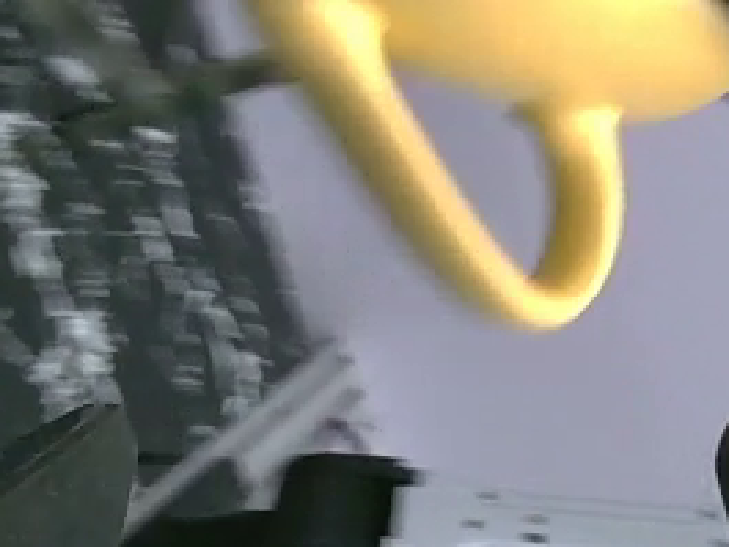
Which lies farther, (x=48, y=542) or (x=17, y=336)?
(x=17, y=336)

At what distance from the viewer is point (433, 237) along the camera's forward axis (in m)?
0.17

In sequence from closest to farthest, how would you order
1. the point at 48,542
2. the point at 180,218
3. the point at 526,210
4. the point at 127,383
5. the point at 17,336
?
the point at 48,542 < the point at 17,336 < the point at 127,383 < the point at 180,218 < the point at 526,210

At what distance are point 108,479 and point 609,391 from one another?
705 millimetres

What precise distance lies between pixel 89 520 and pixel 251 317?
61.3cm

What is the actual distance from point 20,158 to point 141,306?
114mm

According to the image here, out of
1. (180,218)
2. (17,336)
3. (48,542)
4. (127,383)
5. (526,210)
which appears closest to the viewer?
(48,542)

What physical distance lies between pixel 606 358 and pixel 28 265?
0.44 metres

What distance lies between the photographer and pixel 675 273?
0.77 m

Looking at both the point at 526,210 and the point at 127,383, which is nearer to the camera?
the point at 127,383

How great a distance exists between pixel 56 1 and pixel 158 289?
7.78 inches

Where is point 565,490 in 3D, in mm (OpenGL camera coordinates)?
(161, -174, -843)

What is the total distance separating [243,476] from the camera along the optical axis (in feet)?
2.27

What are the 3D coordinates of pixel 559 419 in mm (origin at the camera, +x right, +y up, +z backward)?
(154, -114, -830)

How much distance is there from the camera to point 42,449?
12.7cm

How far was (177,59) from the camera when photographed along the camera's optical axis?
0.73 m

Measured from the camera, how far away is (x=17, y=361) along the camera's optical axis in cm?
53.1

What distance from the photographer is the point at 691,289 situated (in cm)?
76.9

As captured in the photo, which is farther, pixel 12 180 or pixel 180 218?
pixel 180 218

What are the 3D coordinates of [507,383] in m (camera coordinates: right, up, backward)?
(0.113, -0.087, -0.836)

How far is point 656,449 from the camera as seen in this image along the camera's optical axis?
0.81m

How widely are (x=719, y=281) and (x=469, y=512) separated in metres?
0.34

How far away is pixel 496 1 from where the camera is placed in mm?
147
